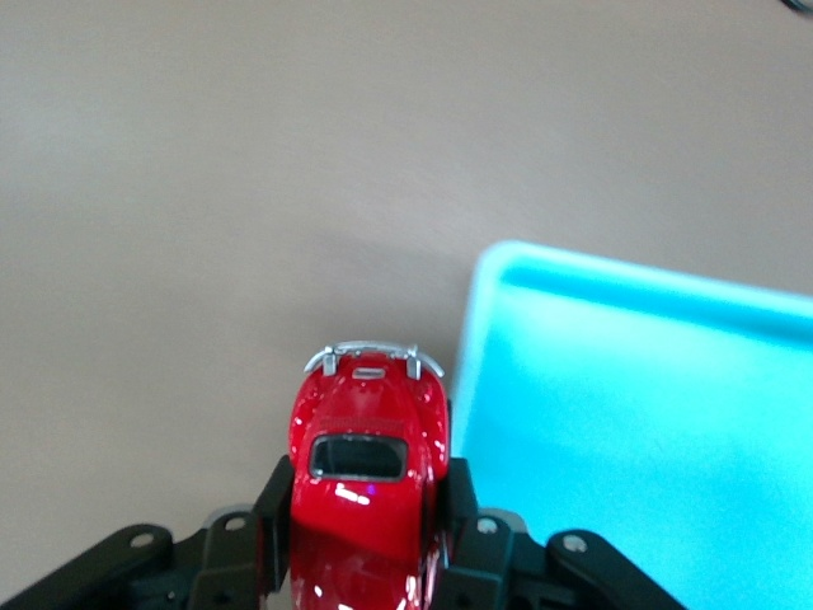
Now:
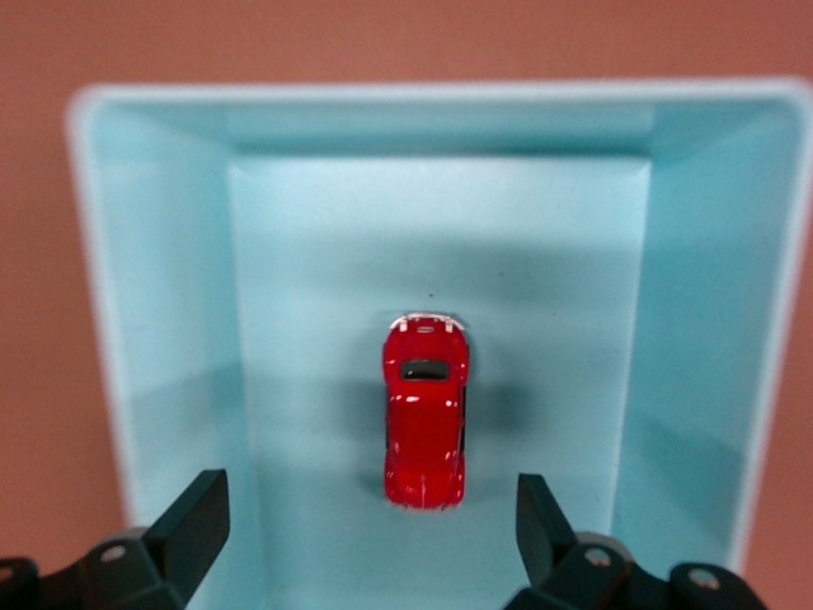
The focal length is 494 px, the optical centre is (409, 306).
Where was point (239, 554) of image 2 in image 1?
out of view
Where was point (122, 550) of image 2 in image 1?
on the gripper
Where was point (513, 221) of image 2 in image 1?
[754, 395]
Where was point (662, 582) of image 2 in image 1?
on the gripper
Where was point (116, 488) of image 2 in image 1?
hidden
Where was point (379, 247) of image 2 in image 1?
[619, 390]
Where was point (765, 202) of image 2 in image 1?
out of view
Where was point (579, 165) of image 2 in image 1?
out of view
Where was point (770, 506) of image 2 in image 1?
out of view
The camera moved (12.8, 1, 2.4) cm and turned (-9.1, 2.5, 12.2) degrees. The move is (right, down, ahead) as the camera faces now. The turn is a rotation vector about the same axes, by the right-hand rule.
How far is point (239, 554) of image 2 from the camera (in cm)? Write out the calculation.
Match in image 1: out of view, so can't triangulate
Depth by eye ≈ 29.1 cm
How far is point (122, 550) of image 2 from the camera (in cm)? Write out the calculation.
Match in image 1: it moves with the camera, so can't triangulate
Depth by eye ≈ 10.6 cm
